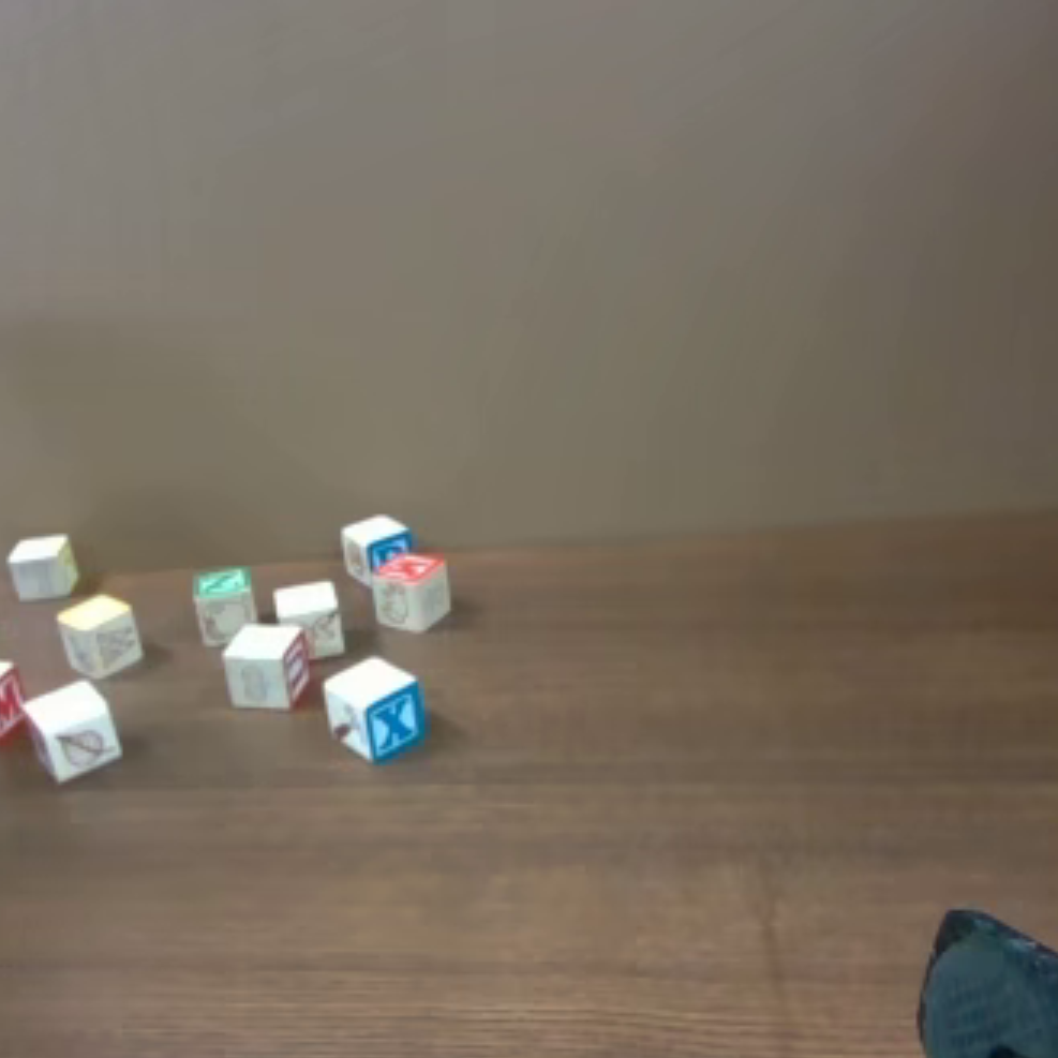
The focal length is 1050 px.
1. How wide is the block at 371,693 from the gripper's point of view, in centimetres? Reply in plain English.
roughly 4.3 centimetres
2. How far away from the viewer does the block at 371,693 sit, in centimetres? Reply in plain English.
That's 44.7 centimetres.
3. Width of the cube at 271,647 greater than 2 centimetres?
Yes.
